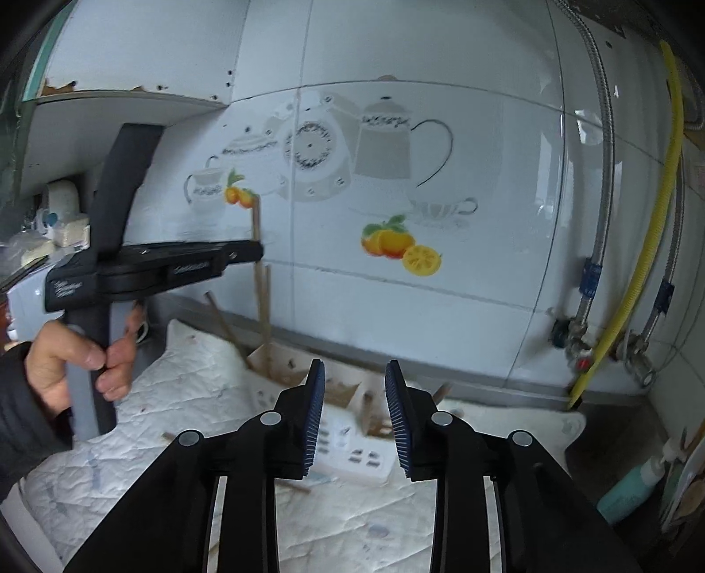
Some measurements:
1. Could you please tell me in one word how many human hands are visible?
One
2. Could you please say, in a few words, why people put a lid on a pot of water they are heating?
To make it boil faster
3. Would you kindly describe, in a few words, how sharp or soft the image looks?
Slightly soft and grainy
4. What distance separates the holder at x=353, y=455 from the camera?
10.5 inches
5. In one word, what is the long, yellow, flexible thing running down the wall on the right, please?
Hose
